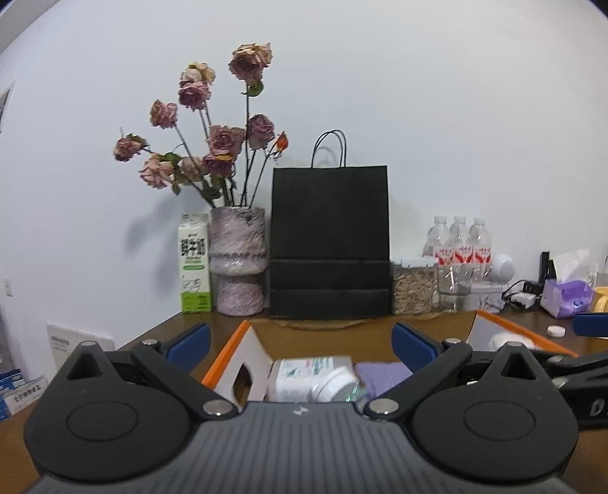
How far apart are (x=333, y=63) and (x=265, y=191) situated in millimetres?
414

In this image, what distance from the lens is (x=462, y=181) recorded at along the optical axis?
0.659 metres

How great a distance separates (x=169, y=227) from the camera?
0.723 m

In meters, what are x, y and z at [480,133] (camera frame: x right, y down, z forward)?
(0.511, -0.344, 0.642)

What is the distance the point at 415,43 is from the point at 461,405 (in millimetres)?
936

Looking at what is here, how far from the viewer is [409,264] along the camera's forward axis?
570mm

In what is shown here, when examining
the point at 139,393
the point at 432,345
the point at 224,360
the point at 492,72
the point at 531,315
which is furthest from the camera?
the point at 492,72

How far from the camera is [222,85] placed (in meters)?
0.681

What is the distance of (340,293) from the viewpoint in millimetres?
585

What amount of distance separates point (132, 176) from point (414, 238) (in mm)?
813

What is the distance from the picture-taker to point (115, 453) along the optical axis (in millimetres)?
36

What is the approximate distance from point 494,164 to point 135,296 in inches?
44.20

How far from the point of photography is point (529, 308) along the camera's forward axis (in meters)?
0.524

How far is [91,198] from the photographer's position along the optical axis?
73.6 cm

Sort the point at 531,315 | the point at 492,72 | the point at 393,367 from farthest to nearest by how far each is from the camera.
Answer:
the point at 492,72, the point at 531,315, the point at 393,367

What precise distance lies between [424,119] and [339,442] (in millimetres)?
793

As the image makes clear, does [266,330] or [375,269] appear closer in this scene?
[266,330]

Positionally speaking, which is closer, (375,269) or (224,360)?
(224,360)

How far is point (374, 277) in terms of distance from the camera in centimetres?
57.9

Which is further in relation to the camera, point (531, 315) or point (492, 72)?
point (492, 72)

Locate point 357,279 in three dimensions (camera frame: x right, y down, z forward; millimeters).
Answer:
(115, 52, 583)

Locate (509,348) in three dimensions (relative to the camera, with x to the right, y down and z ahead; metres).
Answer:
(0.074, 0.034, 0.078)

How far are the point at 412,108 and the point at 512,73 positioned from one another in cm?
46.6
